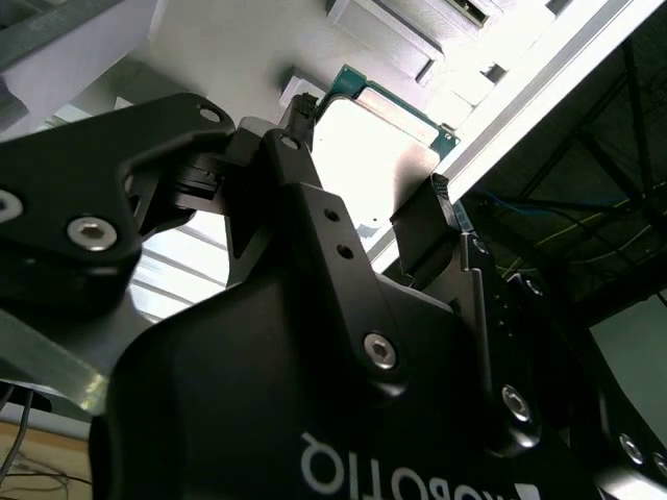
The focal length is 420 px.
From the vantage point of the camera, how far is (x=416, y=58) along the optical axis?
7.93 inches

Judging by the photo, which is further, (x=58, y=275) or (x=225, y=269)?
(x=225, y=269)

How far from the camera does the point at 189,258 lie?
0.31 meters

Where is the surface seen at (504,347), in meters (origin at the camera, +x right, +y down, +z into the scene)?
(0.037, 0.021, 0.089)

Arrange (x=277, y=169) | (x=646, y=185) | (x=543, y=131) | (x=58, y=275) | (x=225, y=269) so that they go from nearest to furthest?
(x=58, y=275) < (x=277, y=169) < (x=225, y=269) < (x=646, y=185) < (x=543, y=131)

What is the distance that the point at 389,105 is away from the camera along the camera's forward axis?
0.14 metres

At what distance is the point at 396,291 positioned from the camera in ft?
0.31

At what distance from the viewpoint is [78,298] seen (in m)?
0.06

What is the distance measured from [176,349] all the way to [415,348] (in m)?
0.05

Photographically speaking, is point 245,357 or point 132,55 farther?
point 132,55

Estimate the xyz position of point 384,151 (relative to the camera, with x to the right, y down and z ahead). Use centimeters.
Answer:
(1.9, -3.5, 15.0)

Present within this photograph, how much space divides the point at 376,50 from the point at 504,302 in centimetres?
14.8

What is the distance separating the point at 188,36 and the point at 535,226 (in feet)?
4.38

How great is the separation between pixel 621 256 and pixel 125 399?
1.66 meters

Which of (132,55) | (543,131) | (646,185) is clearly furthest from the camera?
(543,131)

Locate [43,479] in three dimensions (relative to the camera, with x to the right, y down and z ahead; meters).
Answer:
(-0.704, 0.565, 0.998)

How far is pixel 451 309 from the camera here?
0.10m

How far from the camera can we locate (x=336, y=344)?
2.68 inches

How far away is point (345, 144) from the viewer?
0.481 feet

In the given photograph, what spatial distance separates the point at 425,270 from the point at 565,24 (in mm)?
156

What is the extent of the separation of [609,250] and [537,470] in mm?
1590

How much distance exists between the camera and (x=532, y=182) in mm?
1202

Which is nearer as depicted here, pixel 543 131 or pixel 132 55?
pixel 132 55
